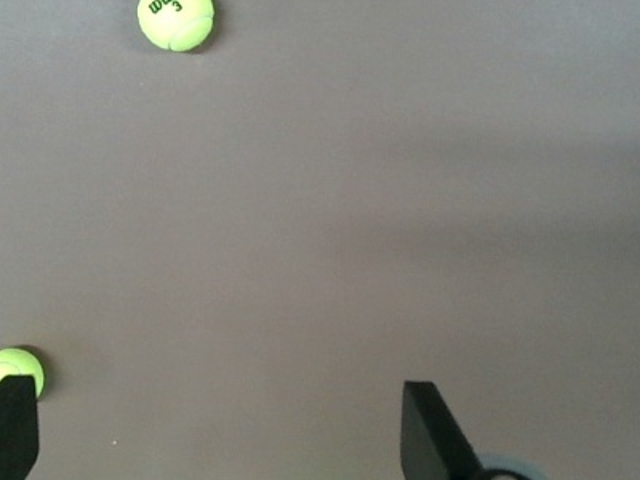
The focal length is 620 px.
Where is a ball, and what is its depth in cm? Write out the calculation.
Pixel: (175, 7)
Edges: (138, 12), (213, 12)
Span in pixels = 213 - 138 = 75 px
Real span ≈ 6.7 cm
Distance = focal length * real span / span in pixels = 620 * 6.7 / 75 = 55.4 cm
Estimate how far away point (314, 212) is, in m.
0.639
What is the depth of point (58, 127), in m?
0.629
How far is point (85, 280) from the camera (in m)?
0.661
